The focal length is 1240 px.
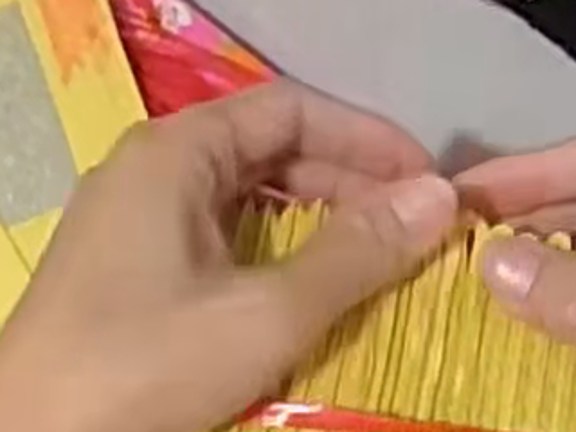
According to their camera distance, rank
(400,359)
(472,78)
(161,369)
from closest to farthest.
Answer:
(161,369), (400,359), (472,78)

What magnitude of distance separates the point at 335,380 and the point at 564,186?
3.25 inches

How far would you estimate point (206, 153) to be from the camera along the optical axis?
0.30 meters

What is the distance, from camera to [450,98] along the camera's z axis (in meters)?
0.53

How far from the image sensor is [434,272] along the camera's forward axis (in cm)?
32.1

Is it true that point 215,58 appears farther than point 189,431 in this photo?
Yes

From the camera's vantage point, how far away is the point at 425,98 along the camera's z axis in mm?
533

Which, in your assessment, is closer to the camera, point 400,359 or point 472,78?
point 400,359

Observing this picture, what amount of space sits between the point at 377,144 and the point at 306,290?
66 mm

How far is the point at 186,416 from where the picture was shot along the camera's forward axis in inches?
10.64

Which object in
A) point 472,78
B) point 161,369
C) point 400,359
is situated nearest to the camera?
point 161,369

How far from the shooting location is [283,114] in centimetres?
31.7

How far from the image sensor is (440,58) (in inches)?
20.84

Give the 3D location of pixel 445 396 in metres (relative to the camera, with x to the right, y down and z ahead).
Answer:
(0.039, 0.045, 0.306)

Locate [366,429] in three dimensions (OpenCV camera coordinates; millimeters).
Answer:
(19, 52, 304)

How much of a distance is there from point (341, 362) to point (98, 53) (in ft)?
0.89

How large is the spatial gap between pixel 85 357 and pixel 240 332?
34 millimetres

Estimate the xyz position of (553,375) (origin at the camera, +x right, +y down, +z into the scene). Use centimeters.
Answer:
(6.6, 4.0, 30.5)

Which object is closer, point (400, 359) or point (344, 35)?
point (400, 359)

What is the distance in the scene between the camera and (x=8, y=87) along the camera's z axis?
539mm

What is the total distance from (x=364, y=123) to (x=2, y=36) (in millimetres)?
268

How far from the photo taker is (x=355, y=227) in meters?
0.29
